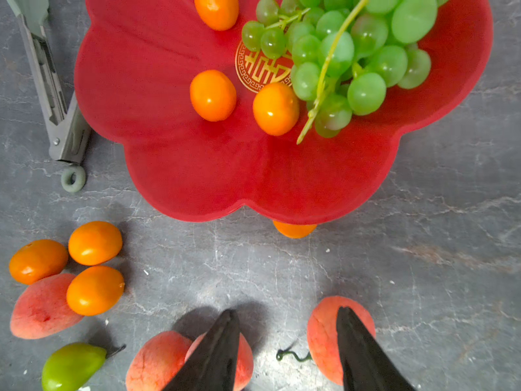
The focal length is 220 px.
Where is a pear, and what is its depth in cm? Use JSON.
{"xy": [72, 366], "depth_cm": 16.2}
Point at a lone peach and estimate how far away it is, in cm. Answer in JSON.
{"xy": [322, 338], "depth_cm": 12.0}
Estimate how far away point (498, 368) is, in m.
0.136
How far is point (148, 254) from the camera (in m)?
0.184
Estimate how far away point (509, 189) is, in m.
0.143
